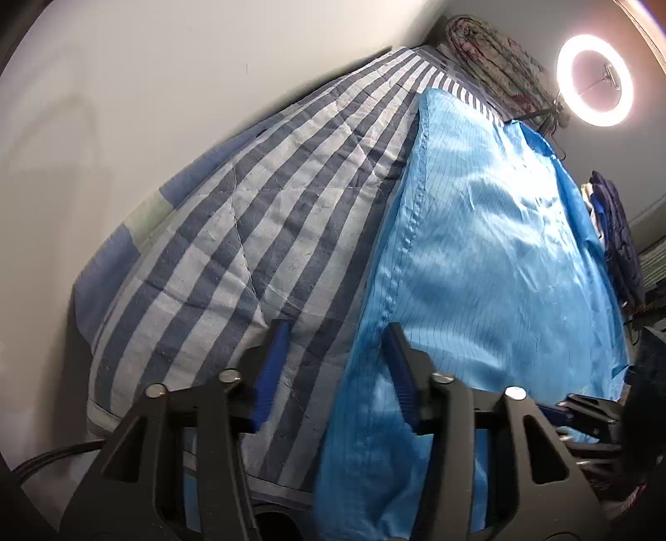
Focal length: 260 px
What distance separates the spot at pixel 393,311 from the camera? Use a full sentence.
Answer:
The camera sees the spot at pixel 393,311 at a depth of 13.7 centimeters.
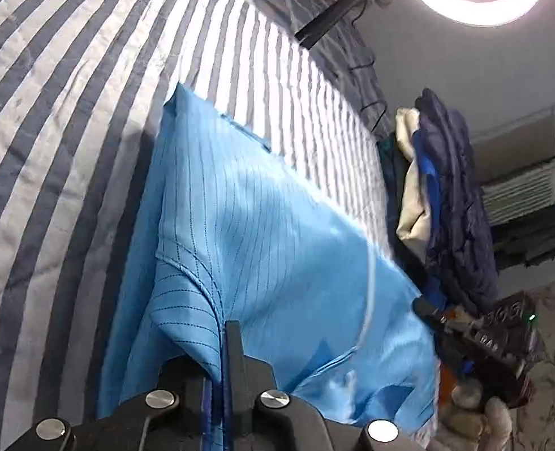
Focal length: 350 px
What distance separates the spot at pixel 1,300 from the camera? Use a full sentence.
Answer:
The camera sees the spot at pixel 1,300 at a depth of 9.4 centimeters.
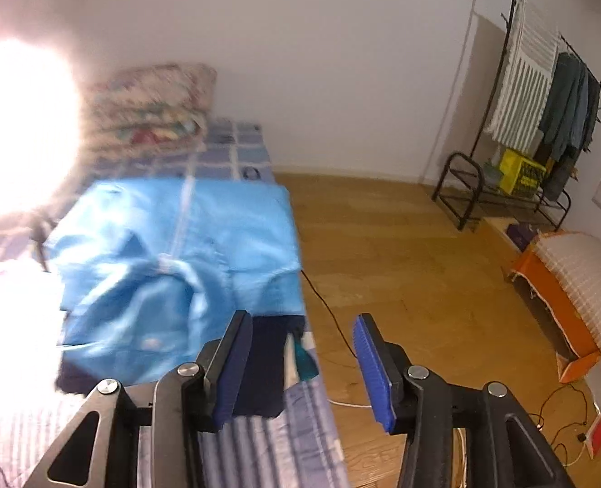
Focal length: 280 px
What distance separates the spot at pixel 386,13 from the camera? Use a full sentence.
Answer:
The camera sees the spot at pixel 386,13 at a depth of 109.6 centimeters.
